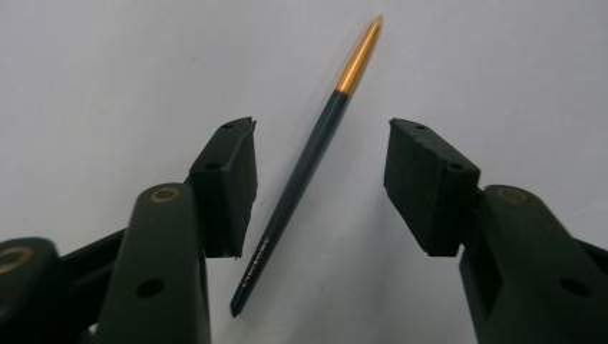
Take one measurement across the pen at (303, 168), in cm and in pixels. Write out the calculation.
True span ≈ 14.6 cm
Opposite edges: (232, 312), (379, 19)
Apparent span = √((379 - 232)² + (312 - 19)²) = 328 px
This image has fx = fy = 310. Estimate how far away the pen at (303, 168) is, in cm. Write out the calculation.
Distance from the camera = focal length · true span / apparent span = 310 · 14.6 / 328 = 13.8 cm
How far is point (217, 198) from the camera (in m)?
0.081
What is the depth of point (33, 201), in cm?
14.9
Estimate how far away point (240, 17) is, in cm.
14.8
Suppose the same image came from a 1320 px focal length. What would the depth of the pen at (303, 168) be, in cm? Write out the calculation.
Distance from the camera = focal length · true span / apparent span = 1320 · 14.6 / 328 = 58.8 cm
